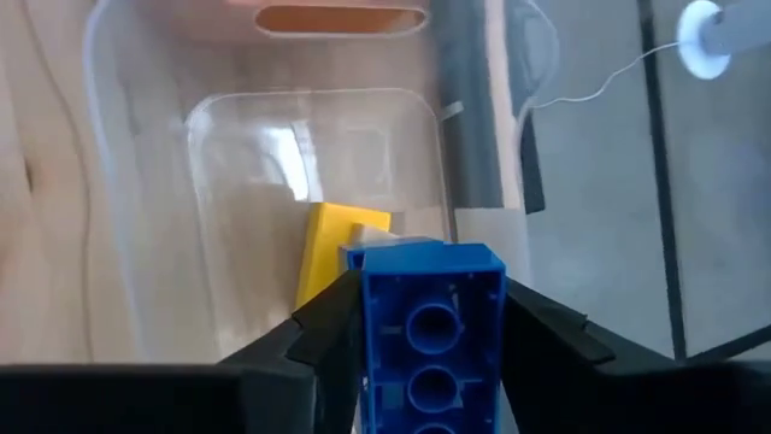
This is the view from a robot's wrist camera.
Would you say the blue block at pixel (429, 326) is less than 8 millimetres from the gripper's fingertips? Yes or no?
No
